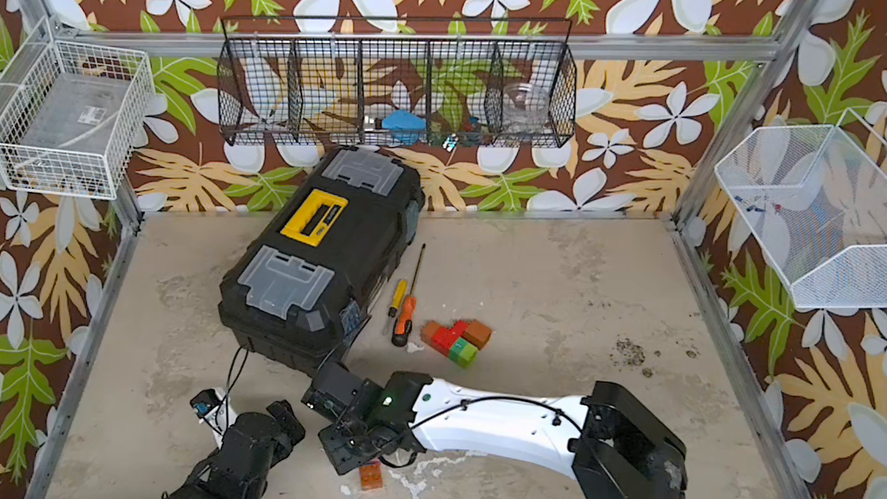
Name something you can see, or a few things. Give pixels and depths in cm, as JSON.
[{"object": "orange handled screwdriver", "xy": [406, 312], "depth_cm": 105.6}, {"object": "yellow handled screwdriver", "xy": [400, 290], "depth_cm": 109.2}]
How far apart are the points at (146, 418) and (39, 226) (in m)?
0.357
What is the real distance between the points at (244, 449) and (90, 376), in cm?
47.6
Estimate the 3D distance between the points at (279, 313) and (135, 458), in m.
0.325
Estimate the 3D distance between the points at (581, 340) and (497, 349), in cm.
15.3
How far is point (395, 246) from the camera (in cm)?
102.9
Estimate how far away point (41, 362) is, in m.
0.946
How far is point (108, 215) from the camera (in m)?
1.191
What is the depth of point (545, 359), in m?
1.018
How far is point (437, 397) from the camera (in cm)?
60.6
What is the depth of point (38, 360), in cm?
93.3
